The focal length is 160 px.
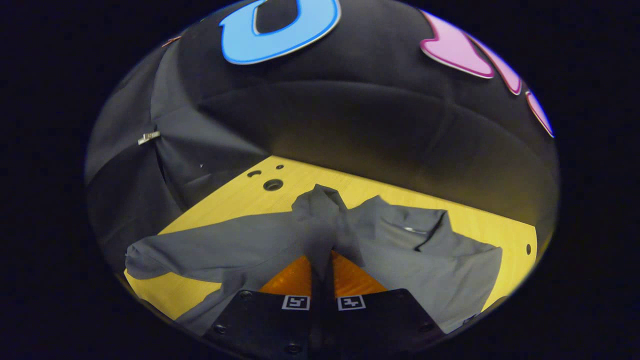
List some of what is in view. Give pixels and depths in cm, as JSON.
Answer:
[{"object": "yellow wooden table", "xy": [240, 200], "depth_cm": 35.2}, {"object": "dark grey long-sleeved garment", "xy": [410, 250], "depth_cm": 21.2}]

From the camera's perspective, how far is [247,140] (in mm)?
482

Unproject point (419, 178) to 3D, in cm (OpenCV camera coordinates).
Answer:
(21.8, -1.5, 30.7)

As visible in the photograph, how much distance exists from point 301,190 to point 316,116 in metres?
0.194

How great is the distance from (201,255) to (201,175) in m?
0.449

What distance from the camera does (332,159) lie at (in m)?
0.403

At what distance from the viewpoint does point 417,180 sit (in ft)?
1.037

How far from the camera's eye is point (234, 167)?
1.790 feet

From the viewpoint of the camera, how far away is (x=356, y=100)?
0.747 ft

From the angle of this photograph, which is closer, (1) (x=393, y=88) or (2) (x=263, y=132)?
(1) (x=393, y=88)

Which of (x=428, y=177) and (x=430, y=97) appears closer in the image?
(x=430, y=97)

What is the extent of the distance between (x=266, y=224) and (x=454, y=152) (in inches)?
14.83

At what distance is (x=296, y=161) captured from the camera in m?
0.502

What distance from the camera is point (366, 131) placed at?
0.906ft

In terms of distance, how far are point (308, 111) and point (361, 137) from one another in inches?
4.72

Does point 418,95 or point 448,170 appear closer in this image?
point 418,95

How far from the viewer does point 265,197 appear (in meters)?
0.361

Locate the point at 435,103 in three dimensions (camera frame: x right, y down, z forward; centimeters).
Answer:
(17.0, -13.7, 16.3)
